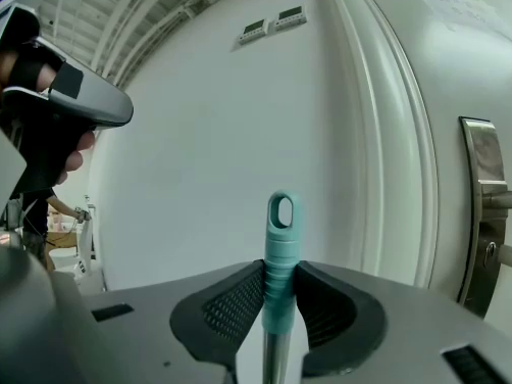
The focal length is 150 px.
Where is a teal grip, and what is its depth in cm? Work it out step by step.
Pixel: (282, 238)
Endpoints: (264, 261), (297, 263)
Span in the image = √((297 − 264)² + (263 − 261)²) = 33 px
Physical span ≈ 2.3 cm
Depth = focal length × physical span ÷ span in the image = 150 × 2.3 ÷ 33 = 10.5 cm
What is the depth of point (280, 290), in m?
0.096
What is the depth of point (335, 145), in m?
0.217
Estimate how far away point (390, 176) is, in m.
0.167
